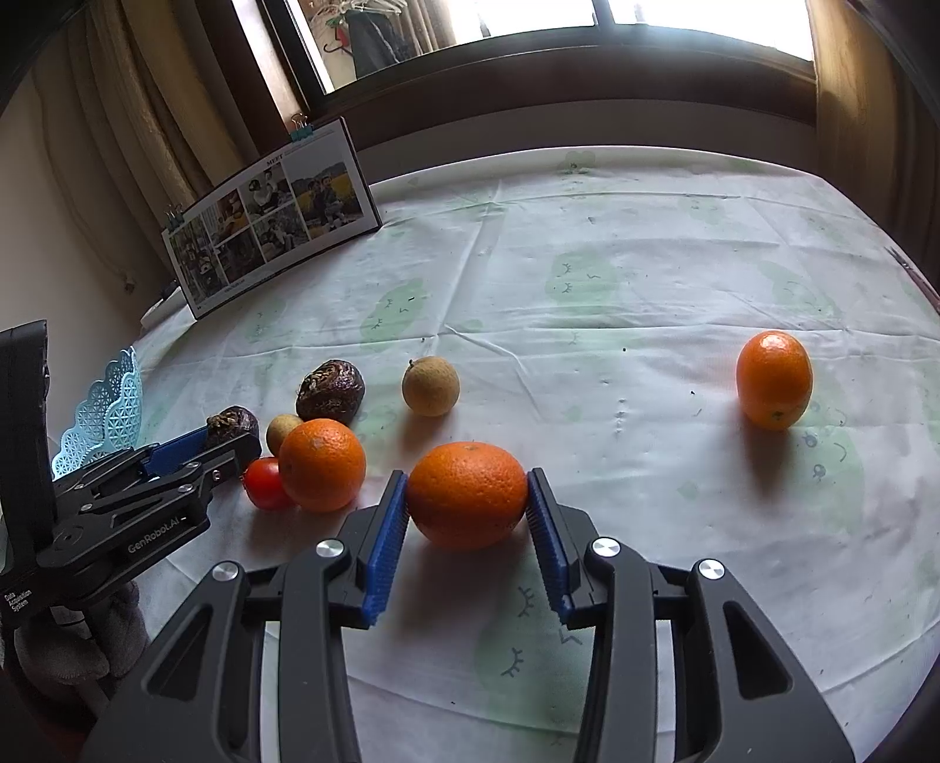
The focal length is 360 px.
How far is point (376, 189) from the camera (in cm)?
41.0
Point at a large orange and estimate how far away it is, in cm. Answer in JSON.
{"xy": [467, 499], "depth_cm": 10.2}
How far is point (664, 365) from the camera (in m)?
0.15
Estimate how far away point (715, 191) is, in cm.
24.7
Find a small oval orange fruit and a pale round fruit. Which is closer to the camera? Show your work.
Small oval orange fruit: at (774, 379), depth ≈ 9.8 cm
Pale round fruit: at (430, 386), depth ≈ 15.5 cm
Comparison: 9.8 < 15.5
Closer to the camera: small oval orange fruit
